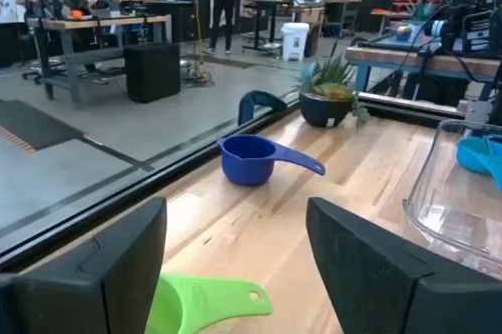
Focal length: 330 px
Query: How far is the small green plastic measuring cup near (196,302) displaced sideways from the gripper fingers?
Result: Left by 2.0 centimeters.
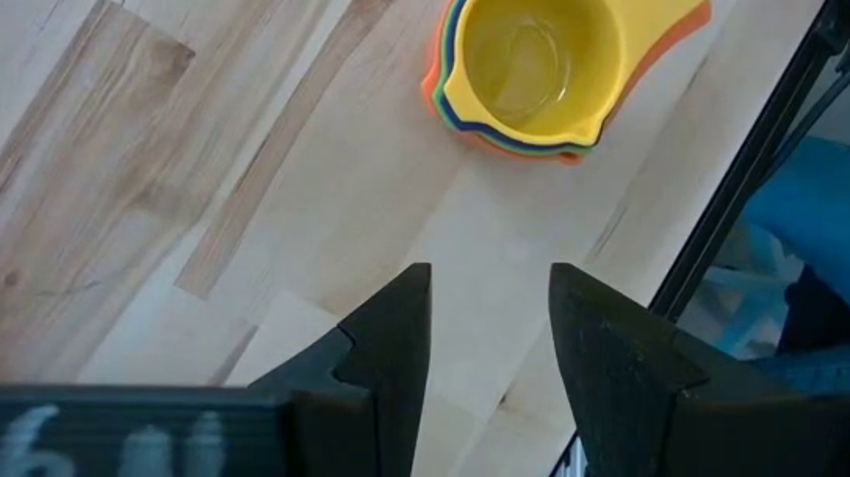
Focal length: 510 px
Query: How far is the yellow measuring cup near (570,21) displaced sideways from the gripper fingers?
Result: Right by 4.0 centimeters.
